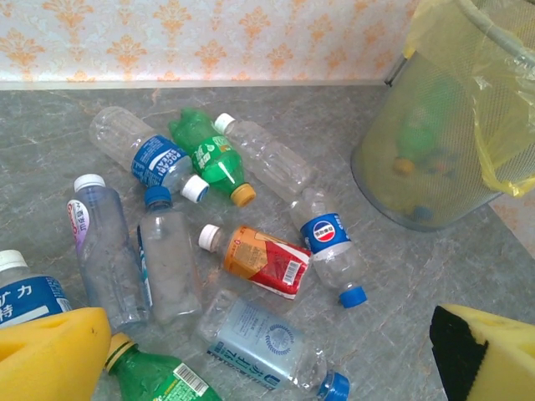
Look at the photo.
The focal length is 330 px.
Question: A curtain drawn across the picture starting from the right side would cover which first, the green bottle @ (216, 160) or the Pepsi bottle @ (338, 263)? Format: JSON
Answer: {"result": "the Pepsi bottle"}

Question: For a loop over y counting up from 0 in top-left-origin pixel coordinates, which is reached first, the yellow cap @ (244, 194) or the Pepsi bottle @ (338, 263)? Format: JSON
Answer: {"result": "the yellow cap"}

Question: From the camera's view, the green bottle @ (216, 160) is not on which side of the Pepsi bottle @ (338, 263): right or left? Format: JSON
Answer: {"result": "right"}

Question: In a y-up frame laid over the photo, is the y component of the offset vector from the green bottle @ (216, 160) toward the Pepsi bottle @ (338, 263) positive or negative? Format: JSON
Answer: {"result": "negative"}

